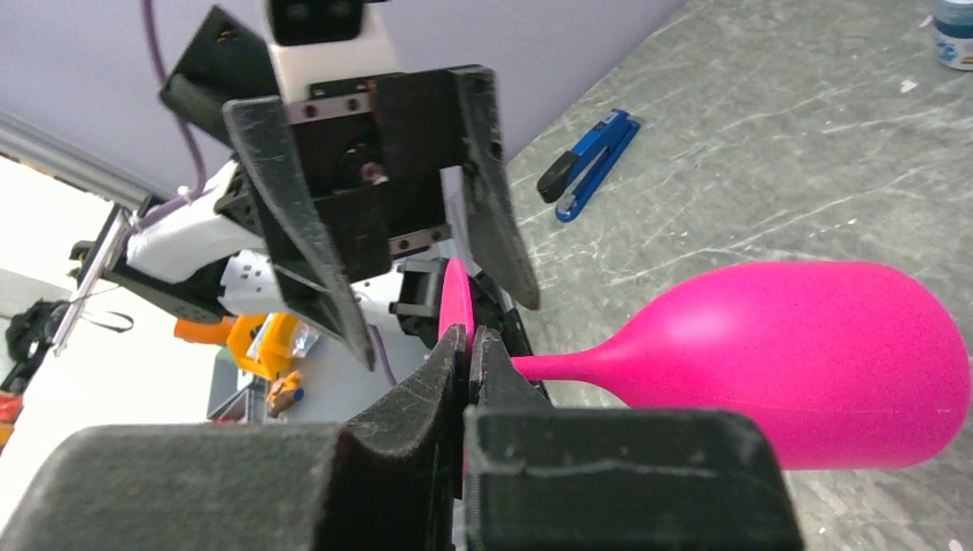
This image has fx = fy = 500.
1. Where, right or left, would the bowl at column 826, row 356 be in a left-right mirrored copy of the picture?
Left
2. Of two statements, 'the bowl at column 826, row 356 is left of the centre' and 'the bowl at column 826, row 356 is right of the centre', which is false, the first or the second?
The first
